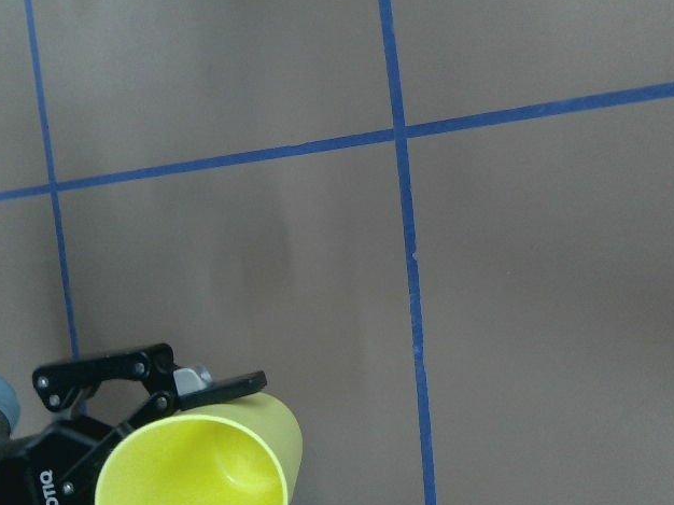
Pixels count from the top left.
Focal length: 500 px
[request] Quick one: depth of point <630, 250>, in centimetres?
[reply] 36.5
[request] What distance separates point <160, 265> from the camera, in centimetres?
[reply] 51.5
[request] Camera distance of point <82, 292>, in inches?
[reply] 21.9
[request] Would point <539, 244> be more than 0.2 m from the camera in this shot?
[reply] Yep
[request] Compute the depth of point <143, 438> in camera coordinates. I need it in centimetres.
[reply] 21.7
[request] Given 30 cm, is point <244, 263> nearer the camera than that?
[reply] Nope
